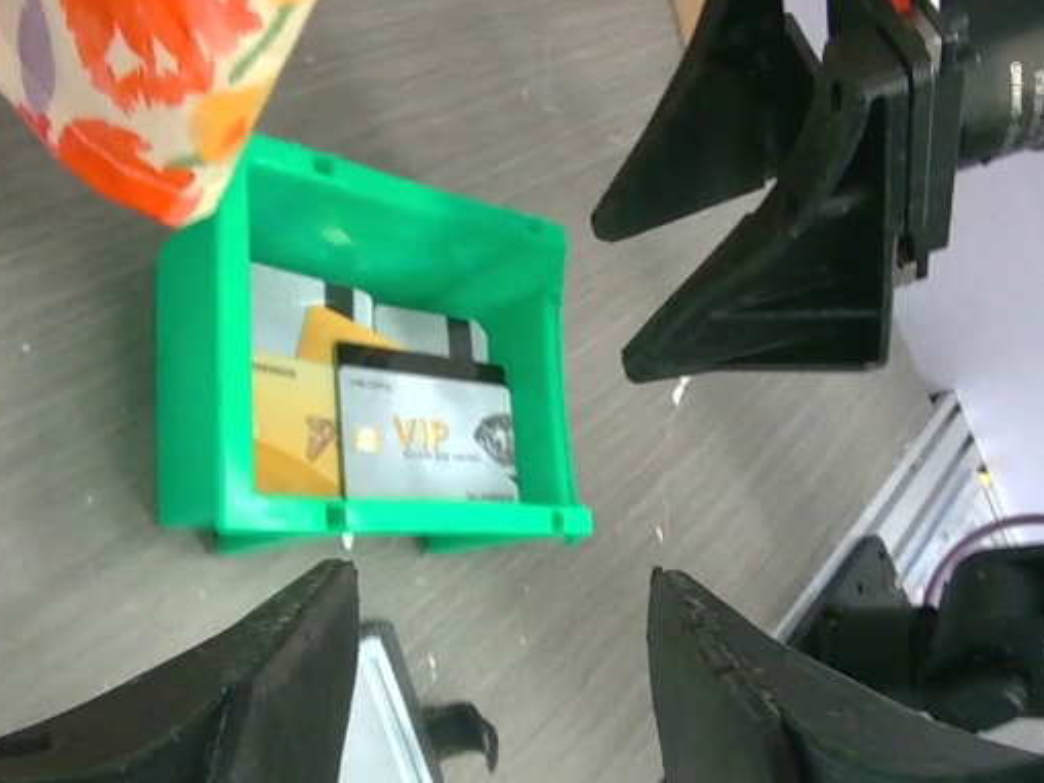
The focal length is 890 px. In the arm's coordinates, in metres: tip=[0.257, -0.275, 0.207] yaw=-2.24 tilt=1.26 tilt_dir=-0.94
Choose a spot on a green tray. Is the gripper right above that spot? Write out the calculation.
Green tray: at (318, 216)
Going straight down, the gripper lands at: (137, 660)
Error right in the image: about 0.022 m
Error up in the image: about 0.143 m
Image right, in the arm's axes = (cos(yaw), sin(yaw)) = (cos(-2.24), sin(-2.24)) = (-0.620, -0.784)
Image up, in the arm's axes = (-sin(yaw), cos(yaw)) = (0.784, -0.620)
Move = error right * image right + error up * image up = 0.022 * (-0.620, -0.784) + 0.143 * (0.784, -0.620) = (0.098, -0.106) m
Target = tip + move = (0.257, -0.275) + (0.098, -0.106) = (0.355, -0.381) m
Distance to move = sqrt(0.098^2 + (-0.106)^2) = 0.144 m
Lined up (within 0.02 m)? 0.144 >= 0.02, so no
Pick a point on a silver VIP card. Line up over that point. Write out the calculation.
Silver VIP card: at (427, 429)
Going straight down, the gripper lands at: (137, 660)
Error right in the image: about 0.094 m
Error up in the image: about 0.094 m
Image right, in the arm's axes = (cos(yaw), sin(yaw)) = (cos(-2.24), sin(-2.24)) = (-0.620, -0.784)
Image up, in the arm's axes = (-sin(yaw), cos(yaw)) = (0.784, -0.620)
Move = error right * image right + error up * image up = 0.094 * (-0.620, -0.784) + 0.094 * (0.784, -0.620) = (0.015, -0.132) m
Target = tip + move = (0.257, -0.275) + (0.015, -0.132) = (0.272, -0.407) m
Distance to move = sqrt(0.015^2 + (-0.132)^2) = 0.133 m
Lined up already (within 0.02 m)? 0.133 >= 0.02, so no
